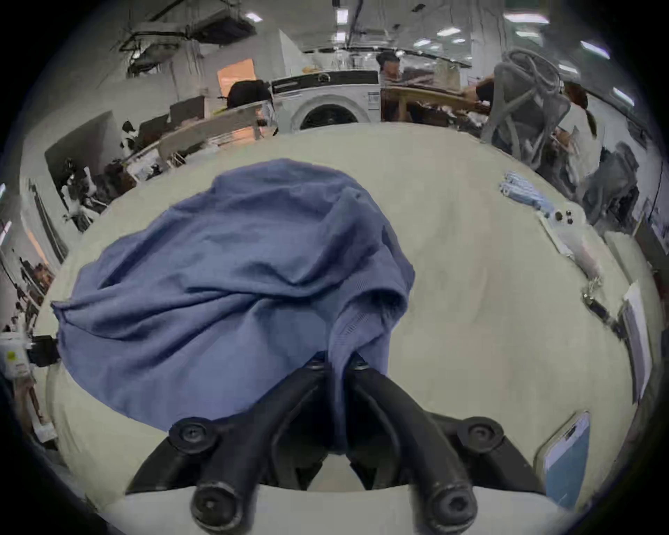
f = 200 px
(1) What's the 3D distance point 400,146 to point 303,121 in millimeters? Leave out the unit.
Solution: 823
(2) Find the distance between point 467,321 and point 312,281. [millimeters] Leave out the unit.
Solution: 144
(3) If I drew a straight line from point 383,304 to point 489,247, how long would it be in millimeters? Leave out the unit.
Solution: 121
(4) So how far away from us is point 312,281 in this picture in millimeters? Leave out the unit.
Solution: 199
(5) How far from the camera would you say point 303,121 is in millimeters? Leave out the unit.
Solution: 914
(6) please estimate depth for point 383,304
[millimeters] Leave out the unit.
Solution: 165
(7) Tell me the distance from the camera to point 291,353. [millimeters] Leave out the unit.
Solution: 165
(8) What distance is point 400,146 from the camera at in millimeters? Leave out the unit.
Solution: 389
